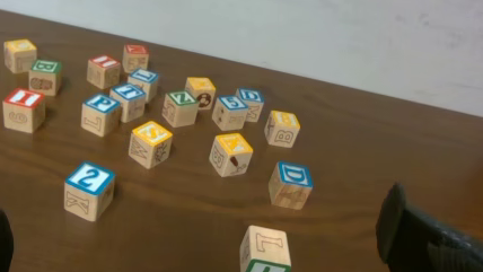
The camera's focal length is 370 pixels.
how do i move the hand so it points straight at the green-lettered cube at column 265, row 262, left/right and up/down
A rough figure will do. Reply in plain English.
To line the gripper up with the green-lettered cube at column 265, row 262, it should move 5 cm to the right and 14 cm down.
After a 40 cm push forward along its pointing axis, is the end effector still shy of the yellow-faced cube at column 150, row 142? Answer yes or no.
no
After a 20 cm push forward along its pointing axis, is the end effector still shy of the green-lettered cube at column 265, row 262? Answer yes or no.
no
Left or right of the claw is the yellow-faced cube at column 150, row 142? Reply in plain English.
For alignment with the yellow-faced cube at column 150, row 142, the direction of travel is left.
